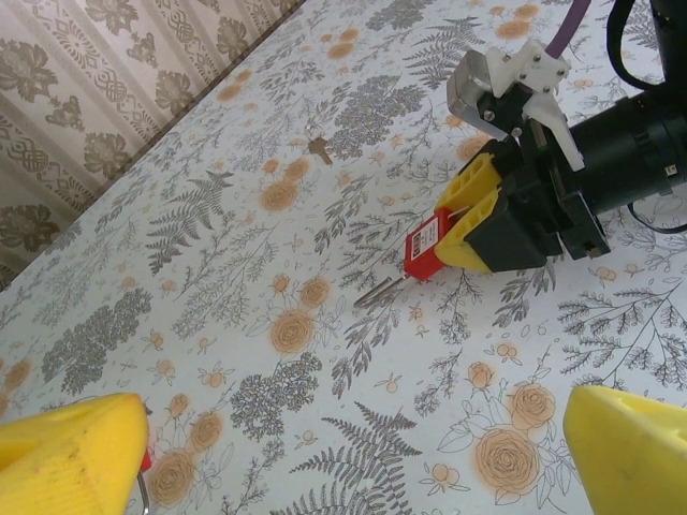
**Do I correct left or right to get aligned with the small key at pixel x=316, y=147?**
left

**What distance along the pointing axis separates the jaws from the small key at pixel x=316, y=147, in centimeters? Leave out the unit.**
44.2

